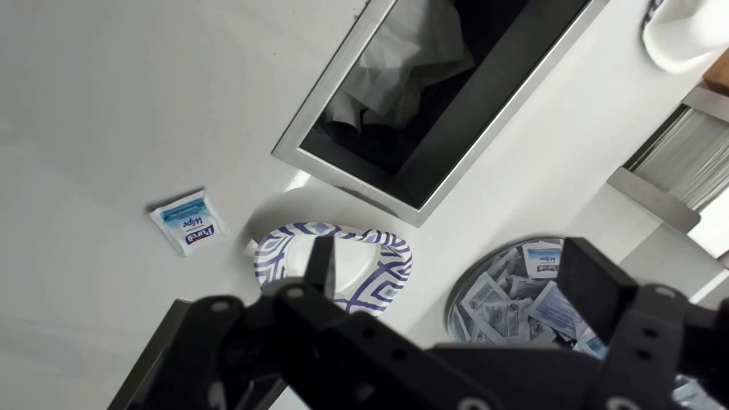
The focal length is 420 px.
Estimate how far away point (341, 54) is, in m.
0.331
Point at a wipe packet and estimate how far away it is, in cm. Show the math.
Location: (191, 224)
Opposite edges: (167, 238), (215, 209)
Size in pixels = sqrt((215 - 167)^2 + (238 - 209)^2) = 56 px
Actual size: about 5.1 cm
Distance from the camera = focal length * actual size / size in pixels = 420 * 5.1 / 56 = 38.2 cm
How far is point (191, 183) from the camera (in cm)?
35.5
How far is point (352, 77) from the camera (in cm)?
50.5
